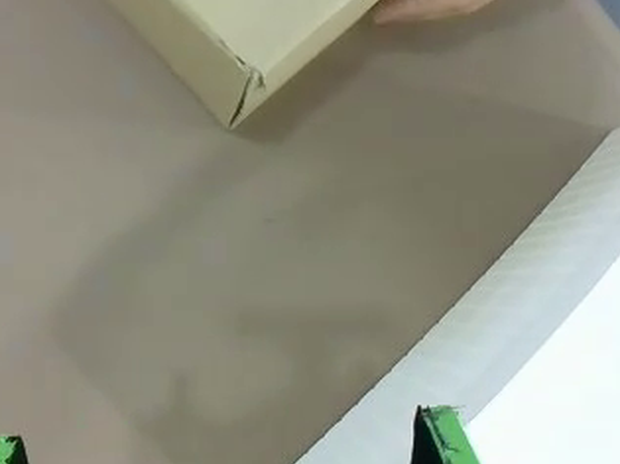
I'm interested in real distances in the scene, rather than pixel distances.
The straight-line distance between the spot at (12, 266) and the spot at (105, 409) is 4 inches.
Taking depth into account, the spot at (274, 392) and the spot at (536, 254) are 6 inches apart.
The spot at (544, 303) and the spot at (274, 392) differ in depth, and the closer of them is the spot at (544, 303).
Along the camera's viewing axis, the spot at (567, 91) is 15 inches out.
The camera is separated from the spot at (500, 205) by 15 inches.
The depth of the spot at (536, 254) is 13 inches.
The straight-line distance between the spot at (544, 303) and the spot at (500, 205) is 4 inches.
